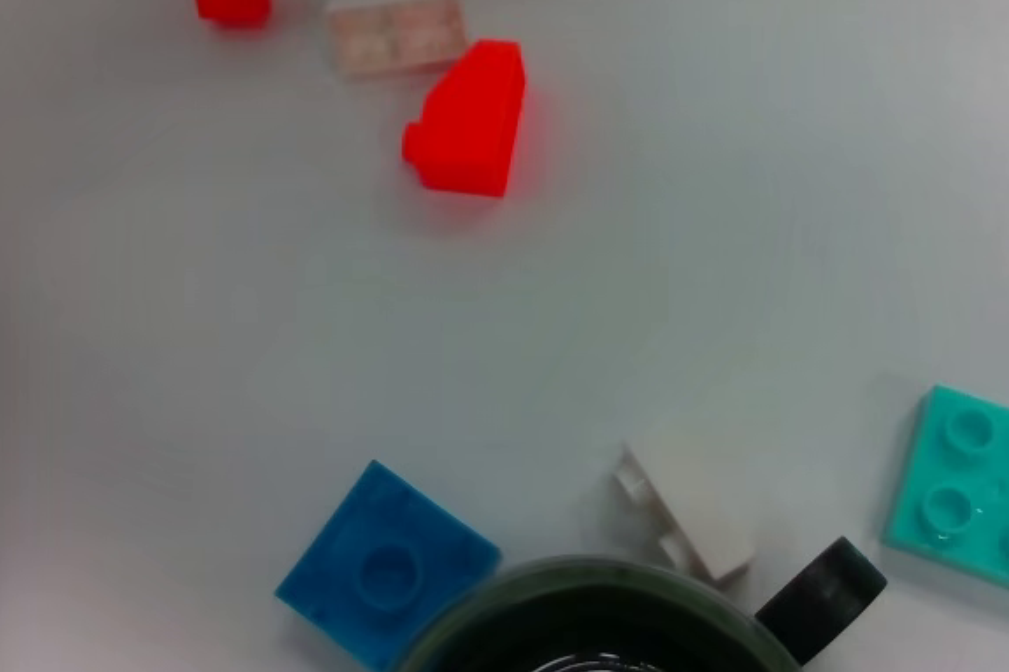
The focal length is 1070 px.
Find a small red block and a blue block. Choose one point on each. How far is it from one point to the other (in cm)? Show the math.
Small red block: pixel (460, 146), depth ≈ 23.0 cm
Blue block: pixel (390, 558), depth ≈ 20.4 cm
Gap in the image plane ≈ 8.4 cm
Depth gap = 23.0 - 20.4 = 2.6 cm
Straight-line distance = √(gap in the image plane² + depth gap²) = √(8.4² + 2.6²) = 8.8 cm
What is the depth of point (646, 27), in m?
0.250
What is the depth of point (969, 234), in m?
0.224
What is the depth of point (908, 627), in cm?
20.0
